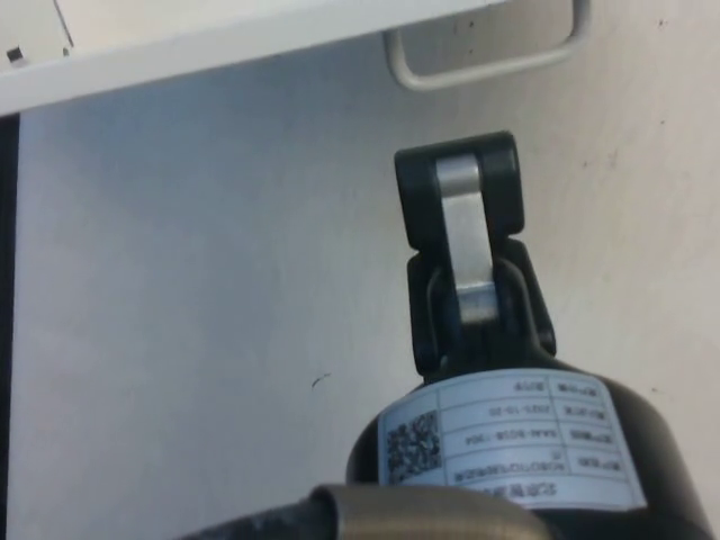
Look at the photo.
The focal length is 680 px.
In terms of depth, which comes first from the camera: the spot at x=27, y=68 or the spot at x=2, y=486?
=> spot at x=27, y=68
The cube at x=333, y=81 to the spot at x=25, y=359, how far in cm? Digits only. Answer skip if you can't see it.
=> skip
